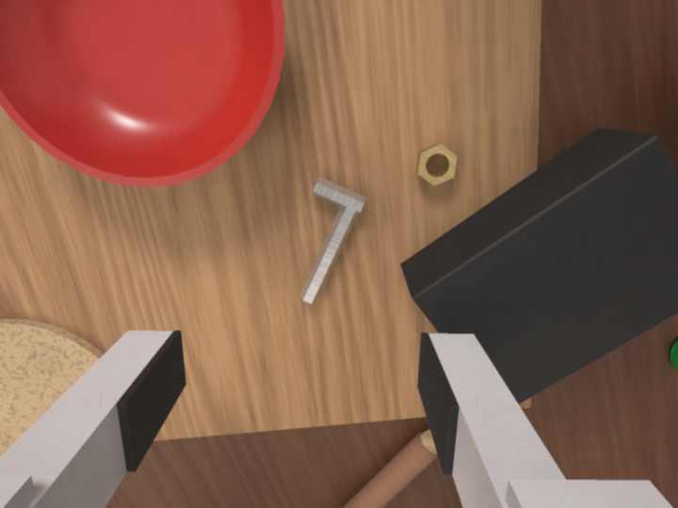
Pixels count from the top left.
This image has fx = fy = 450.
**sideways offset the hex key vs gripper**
1.0 cm to the right

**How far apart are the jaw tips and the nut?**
8.3 cm

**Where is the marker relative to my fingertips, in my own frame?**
3.7 cm to the right, 7.8 cm down and 3.7 cm forward

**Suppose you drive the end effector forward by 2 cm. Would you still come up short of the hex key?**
Yes

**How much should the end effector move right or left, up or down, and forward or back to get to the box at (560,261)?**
8.2 cm to the right, 2.9 cm up and 0.9 cm forward

